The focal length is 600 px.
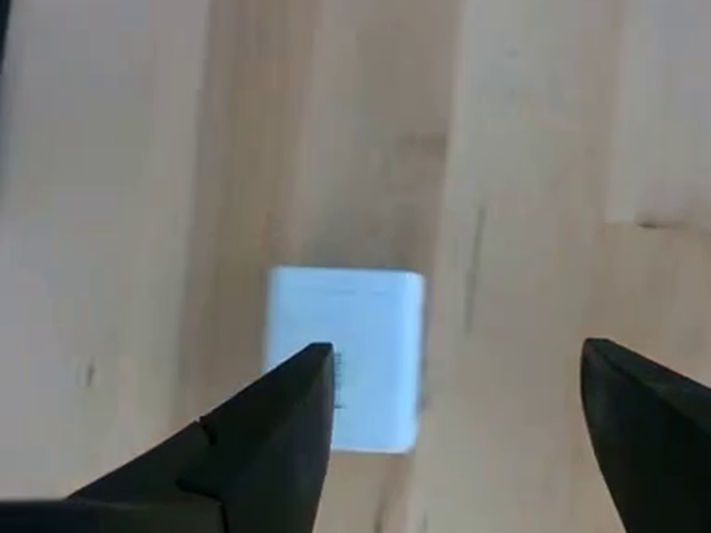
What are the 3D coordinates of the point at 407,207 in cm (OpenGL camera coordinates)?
(1.5, 1.7, -17.2)

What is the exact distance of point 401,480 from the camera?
0.557 feet

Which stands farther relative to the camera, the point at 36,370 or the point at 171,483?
the point at 36,370

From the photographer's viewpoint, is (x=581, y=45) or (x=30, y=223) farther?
(x=30, y=223)

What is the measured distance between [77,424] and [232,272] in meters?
0.07

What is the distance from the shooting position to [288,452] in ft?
0.26

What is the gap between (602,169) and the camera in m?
0.16

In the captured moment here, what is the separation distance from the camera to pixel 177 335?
18.2 cm

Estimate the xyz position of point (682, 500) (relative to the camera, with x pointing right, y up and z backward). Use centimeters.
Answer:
(4.1, -2.9, -7.1)

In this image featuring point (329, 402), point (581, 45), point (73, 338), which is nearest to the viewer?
point (329, 402)

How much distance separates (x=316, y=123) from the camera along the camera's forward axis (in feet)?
0.58

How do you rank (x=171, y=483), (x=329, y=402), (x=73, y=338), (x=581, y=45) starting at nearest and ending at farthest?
(x=171, y=483)
(x=329, y=402)
(x=581, y=45)
(x=73, y=338)

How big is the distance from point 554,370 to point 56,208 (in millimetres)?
154

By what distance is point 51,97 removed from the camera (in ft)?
0.63

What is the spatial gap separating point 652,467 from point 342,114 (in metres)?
0.13

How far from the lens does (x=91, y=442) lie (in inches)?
7.28

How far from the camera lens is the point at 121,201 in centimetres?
18.6

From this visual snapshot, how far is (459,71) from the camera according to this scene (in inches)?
6.77

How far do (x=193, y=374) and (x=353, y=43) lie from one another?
107 mm

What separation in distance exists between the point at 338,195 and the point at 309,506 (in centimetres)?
10.3

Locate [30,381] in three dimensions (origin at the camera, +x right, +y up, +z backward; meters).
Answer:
(-0.096, -0.034, -0.189)

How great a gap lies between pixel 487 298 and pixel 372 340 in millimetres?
41

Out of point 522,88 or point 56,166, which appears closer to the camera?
point 522,88
